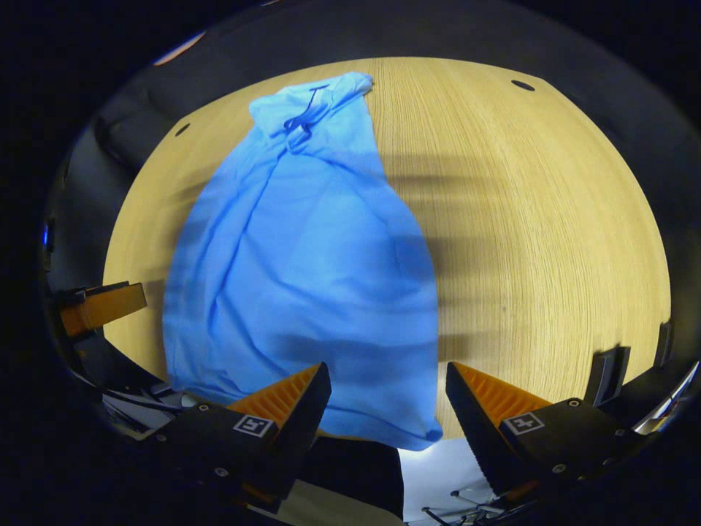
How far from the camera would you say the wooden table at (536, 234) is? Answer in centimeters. ~15.9 centimeters
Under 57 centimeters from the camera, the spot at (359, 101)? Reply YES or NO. YES
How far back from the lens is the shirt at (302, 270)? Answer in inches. ~7.5 inches
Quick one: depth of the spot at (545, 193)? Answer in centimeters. ~16.7 centimeters
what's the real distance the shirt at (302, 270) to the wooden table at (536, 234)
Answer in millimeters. ~210 millimeters
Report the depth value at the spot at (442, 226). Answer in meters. ~0.182 meters
